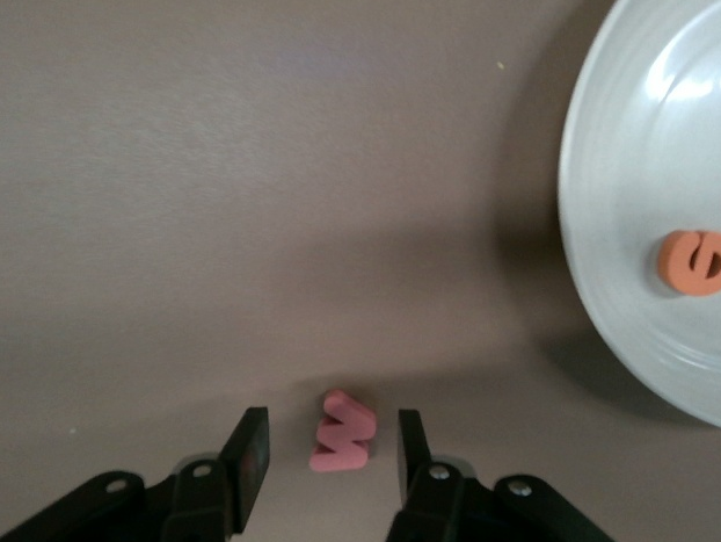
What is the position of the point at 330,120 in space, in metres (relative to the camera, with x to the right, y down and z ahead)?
(-0.012, -0.059, 0.175)

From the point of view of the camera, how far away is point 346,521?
0.205 meters

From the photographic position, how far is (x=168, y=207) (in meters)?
0.184

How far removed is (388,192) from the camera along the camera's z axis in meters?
0.179

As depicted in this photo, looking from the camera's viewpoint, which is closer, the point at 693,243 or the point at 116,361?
the point at 693,243

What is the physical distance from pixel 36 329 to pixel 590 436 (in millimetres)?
246

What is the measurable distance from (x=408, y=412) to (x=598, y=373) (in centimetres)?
9.2

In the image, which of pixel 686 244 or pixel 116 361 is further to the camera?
pixel 116 361

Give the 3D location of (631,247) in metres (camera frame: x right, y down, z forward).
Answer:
(0.104, -0.009, 0.170)

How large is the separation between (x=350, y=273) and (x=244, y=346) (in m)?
0.056

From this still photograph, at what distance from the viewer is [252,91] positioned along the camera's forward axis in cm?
17.5

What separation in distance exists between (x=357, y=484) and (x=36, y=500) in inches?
5.93

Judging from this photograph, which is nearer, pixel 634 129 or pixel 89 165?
pixel 634 129

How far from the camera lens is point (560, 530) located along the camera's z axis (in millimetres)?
93

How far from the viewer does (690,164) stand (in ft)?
0.547

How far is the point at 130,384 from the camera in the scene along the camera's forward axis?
0.648 ft

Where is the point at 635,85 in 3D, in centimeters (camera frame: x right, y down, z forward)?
(9.8, -6.6, 15.8)

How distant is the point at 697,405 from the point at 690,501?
0.061m

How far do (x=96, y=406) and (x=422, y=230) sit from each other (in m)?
0.164

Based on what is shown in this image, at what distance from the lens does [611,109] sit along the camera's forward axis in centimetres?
15.7

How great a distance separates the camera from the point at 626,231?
169mm
